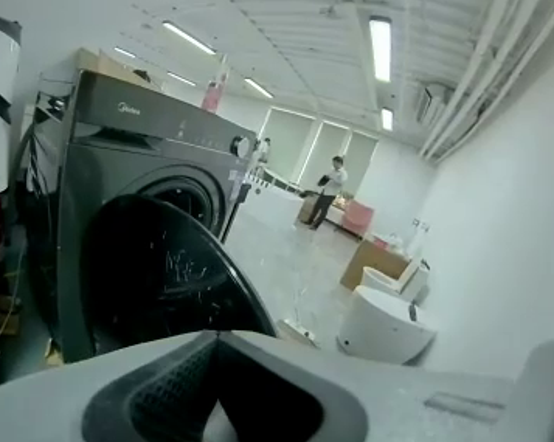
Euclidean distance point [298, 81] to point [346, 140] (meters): 1.88
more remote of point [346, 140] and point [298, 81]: point [346, 140]
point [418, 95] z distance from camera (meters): 3.29
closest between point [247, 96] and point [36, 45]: point [36, 45]
